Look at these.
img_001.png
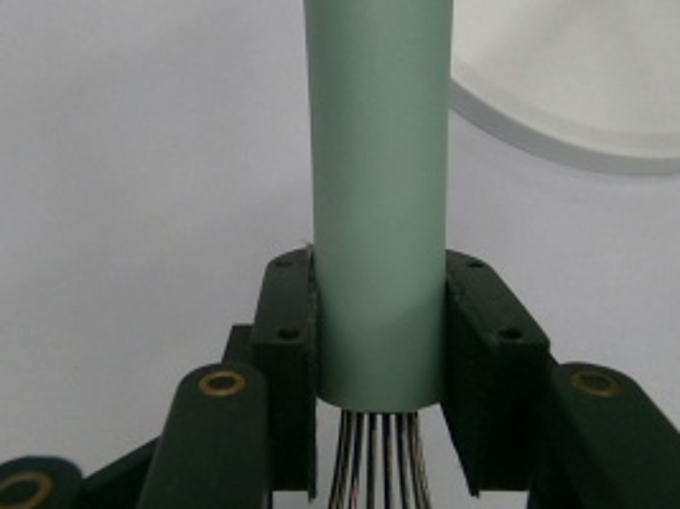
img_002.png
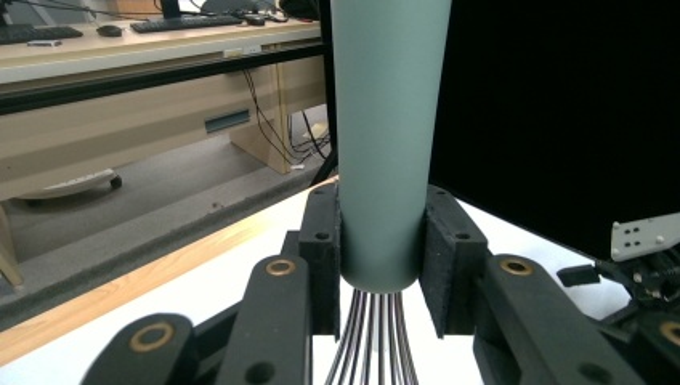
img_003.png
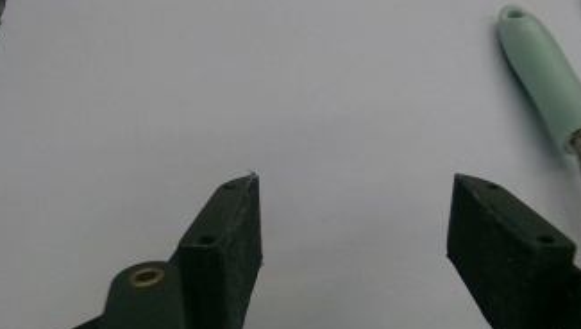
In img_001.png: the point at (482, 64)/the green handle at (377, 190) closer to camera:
the green handle at (377, 190)
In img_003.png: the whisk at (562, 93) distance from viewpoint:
18.0 cm
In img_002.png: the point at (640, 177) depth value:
91.0 cm
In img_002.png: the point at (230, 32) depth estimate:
138.0 cm
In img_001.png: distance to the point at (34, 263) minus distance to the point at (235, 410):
10.7 cm
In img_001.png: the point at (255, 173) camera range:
19.6 cm
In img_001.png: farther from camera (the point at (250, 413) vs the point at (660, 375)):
the point at (660, 375)
